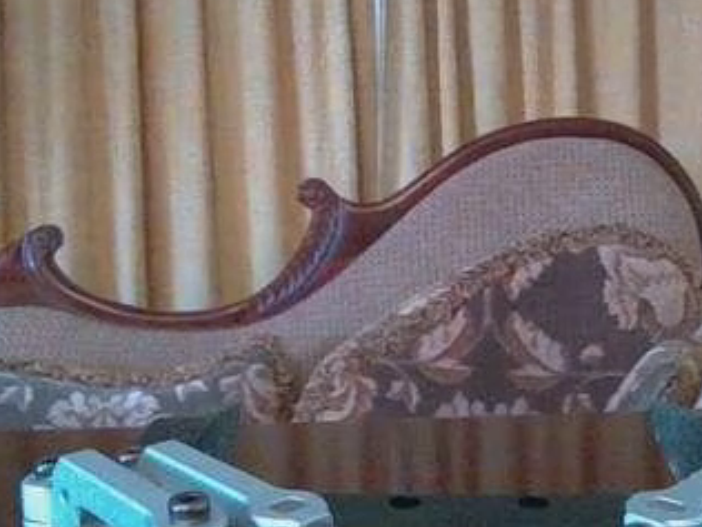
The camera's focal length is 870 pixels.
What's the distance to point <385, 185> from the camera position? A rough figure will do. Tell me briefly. Measured from the camera, point <385, 185> is 225 cm away.
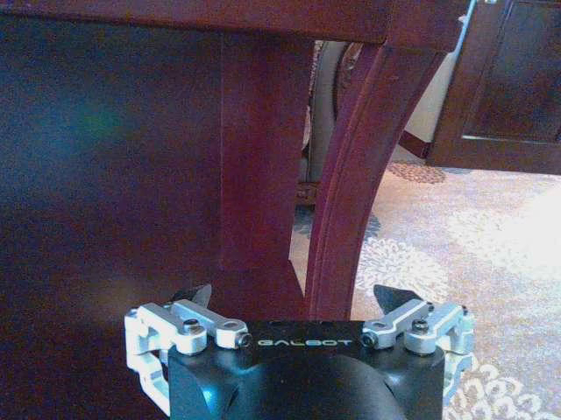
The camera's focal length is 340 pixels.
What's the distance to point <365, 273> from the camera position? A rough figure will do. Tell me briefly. Measured from the camera, point <365, 273> is 103 cm away.
